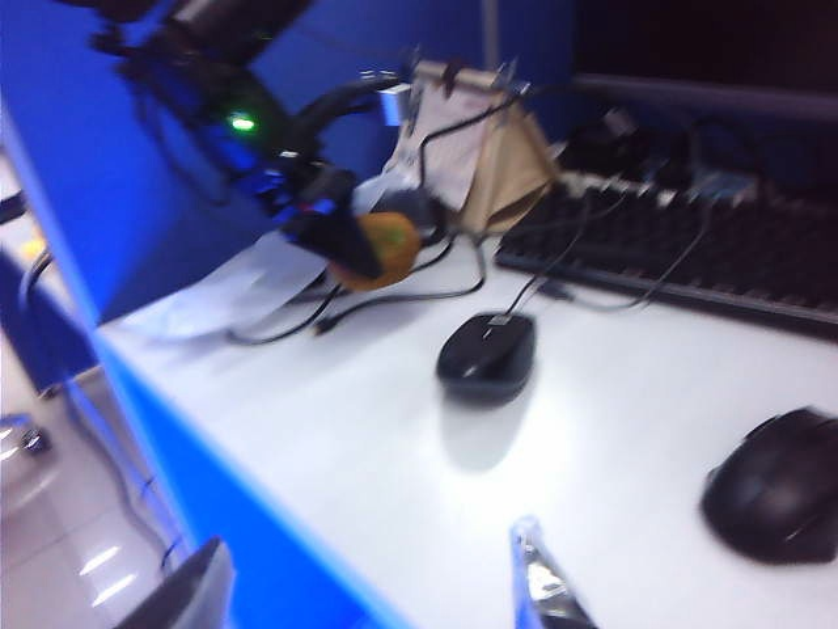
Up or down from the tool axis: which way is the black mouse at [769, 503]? down
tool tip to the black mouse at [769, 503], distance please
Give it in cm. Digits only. 27.6
